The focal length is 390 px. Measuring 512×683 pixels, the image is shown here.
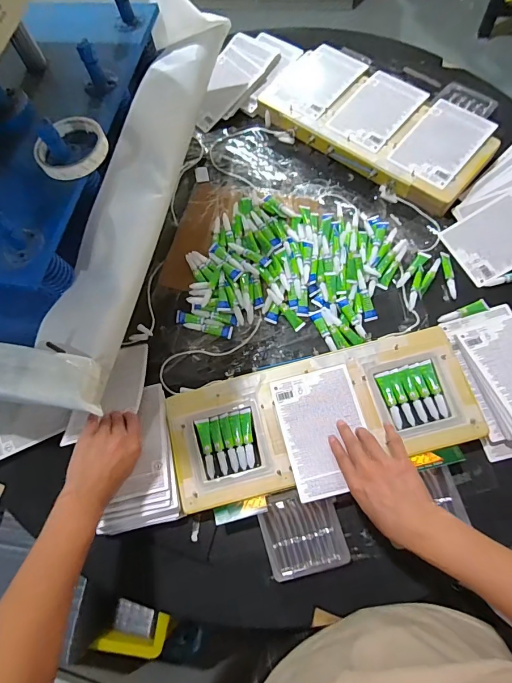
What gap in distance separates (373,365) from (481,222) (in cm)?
32.6

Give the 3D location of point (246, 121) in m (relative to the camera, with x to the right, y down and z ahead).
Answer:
(-0.020, -0.450, 0.808)

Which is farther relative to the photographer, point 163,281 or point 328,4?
point 328,4

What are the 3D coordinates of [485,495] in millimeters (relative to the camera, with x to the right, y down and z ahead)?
(315, 213, 530)

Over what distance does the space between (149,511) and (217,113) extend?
0.760 meters

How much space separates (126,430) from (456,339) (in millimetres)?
496

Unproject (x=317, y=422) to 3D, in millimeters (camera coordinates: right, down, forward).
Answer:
(86, 115, 539)

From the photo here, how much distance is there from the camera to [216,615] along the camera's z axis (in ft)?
1.716

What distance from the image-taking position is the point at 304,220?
2.259 ft

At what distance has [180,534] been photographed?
1.756 ft

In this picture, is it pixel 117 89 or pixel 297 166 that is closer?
pixel 117 89

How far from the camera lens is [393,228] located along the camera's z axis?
2.225 feet

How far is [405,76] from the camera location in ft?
2.678

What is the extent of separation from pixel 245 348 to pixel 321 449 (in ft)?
0.665

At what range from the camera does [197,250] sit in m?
0.687

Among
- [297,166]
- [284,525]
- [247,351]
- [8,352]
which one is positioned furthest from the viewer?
[297,166]

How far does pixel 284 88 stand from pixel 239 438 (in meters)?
0.695

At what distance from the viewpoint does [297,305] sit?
0.641m

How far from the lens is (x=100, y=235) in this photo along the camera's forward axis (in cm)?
51.7

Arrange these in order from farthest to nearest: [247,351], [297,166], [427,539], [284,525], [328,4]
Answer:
[328,4]
[297,166]
[247,351]
[284,525]
[427,539]

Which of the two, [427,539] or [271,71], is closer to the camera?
[427,539]

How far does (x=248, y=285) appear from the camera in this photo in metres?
0.638

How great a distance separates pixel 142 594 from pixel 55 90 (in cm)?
72.1
